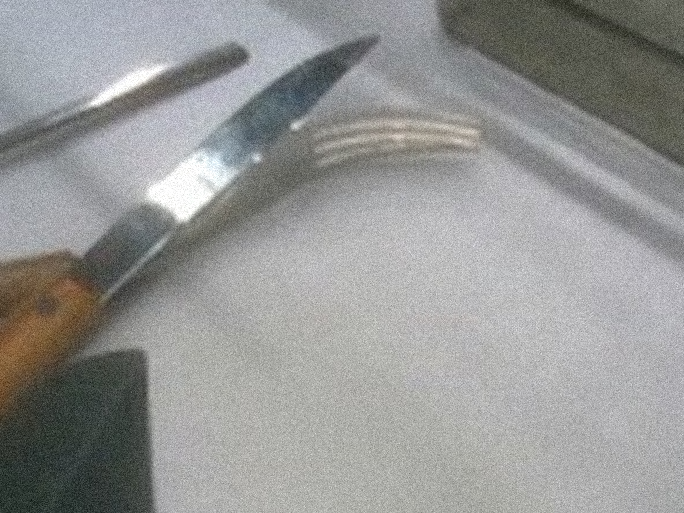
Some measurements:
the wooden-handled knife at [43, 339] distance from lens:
22.5 cm
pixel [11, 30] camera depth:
34.0 cm
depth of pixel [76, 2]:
34.6 cm
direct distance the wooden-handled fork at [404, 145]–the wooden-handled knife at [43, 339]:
10.5 cm
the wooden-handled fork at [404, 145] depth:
26.7 cm
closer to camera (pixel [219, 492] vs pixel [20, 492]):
pixel [20, 492]
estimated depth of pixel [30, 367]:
22.3 cm
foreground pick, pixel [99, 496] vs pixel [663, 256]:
pixel [99, 496]
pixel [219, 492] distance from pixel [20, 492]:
13.8 cm
